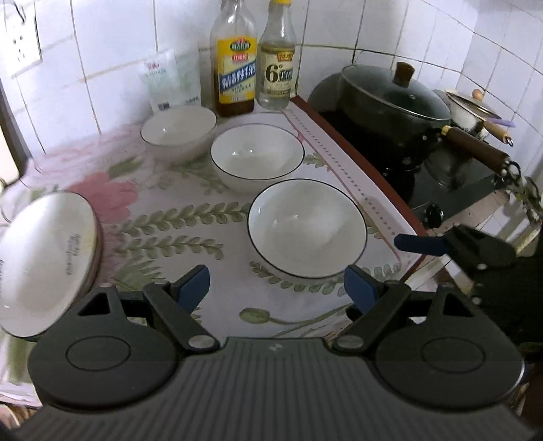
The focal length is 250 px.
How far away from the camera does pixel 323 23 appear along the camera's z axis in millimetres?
445

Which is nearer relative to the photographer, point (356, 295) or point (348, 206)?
point (356, 295)

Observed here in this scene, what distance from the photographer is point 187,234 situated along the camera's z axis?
0.295 m

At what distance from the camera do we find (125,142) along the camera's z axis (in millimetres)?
410

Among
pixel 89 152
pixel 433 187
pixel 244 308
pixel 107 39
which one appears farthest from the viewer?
pixel 433 187

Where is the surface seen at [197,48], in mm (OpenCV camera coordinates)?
(-142, -299, 385)

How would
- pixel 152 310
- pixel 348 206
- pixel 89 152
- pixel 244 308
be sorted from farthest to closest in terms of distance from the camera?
pixel 89 152 → pixel 348 206 → pixel 244 308 → pixel 152 310

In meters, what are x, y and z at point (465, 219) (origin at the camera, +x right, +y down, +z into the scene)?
(0.524, 0.027, 0.552)

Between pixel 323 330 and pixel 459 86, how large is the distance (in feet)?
3.536

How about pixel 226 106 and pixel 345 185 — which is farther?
pixel 226 106

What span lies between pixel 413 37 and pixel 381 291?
784 mm

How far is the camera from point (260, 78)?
1.544ft

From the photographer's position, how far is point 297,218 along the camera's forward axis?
0.934 ft

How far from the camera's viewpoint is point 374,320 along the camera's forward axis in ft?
0.225

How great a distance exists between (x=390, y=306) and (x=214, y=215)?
270 millimetres

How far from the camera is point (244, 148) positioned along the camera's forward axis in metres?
0.350

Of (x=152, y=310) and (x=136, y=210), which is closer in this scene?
(x=152, y=310)

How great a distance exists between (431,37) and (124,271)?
3.138ft

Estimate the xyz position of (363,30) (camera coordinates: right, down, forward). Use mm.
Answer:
(221, -444, 482)

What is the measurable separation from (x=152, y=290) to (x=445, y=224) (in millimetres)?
613

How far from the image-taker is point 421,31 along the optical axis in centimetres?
52.0

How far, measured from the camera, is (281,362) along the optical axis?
53mm

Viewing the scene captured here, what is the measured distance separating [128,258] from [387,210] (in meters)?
0.356
